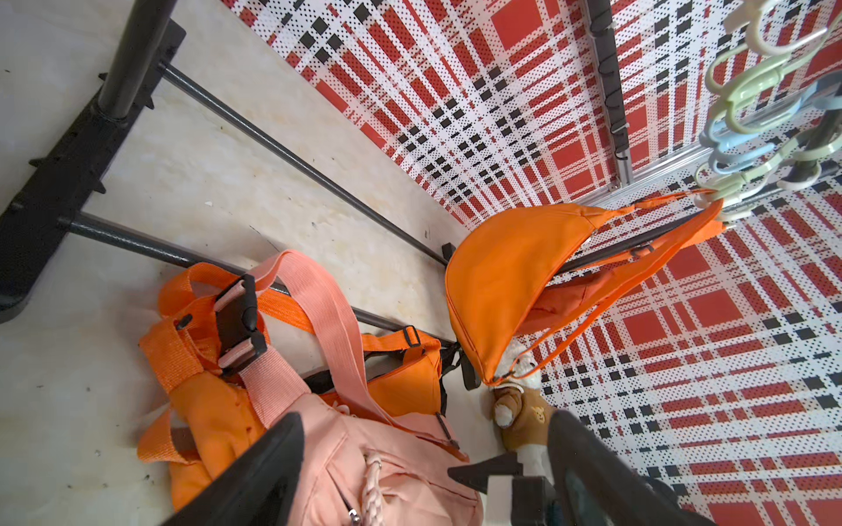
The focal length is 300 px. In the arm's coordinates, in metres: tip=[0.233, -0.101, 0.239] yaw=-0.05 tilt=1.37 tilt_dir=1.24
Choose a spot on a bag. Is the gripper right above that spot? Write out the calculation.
Bag: at (378, 459)
Spot straight below the gripper: (149, 495)
Error right in the picture ≈ 0.123 m
Error up in the picture ≈ 0.028 m
Picture right, in the arm's axes = (cos(yaw), sin(yaw)) = (cos(-0.05), sin(-0.05)) = (0.999, -0.050)
Picture up, in the arm's axes = (-sin(yaw), cos(yaw)) = (0.050, 0.999)
Move = error right · picture right + error up · picture up = 0.123 · (0.999, -0.050) + 0.028 · (0.050, 0.999) = (0.124, 0.022) m
Target = tip + move = (0.233, -0.101) + (0.124, 0.022) = (0.357, -0.079) m
Distance to move = √(0.124² + 0.022²) = 0.126 m
Lined up (within 0.02 m)? 0.126 ≥ 0.02, so no
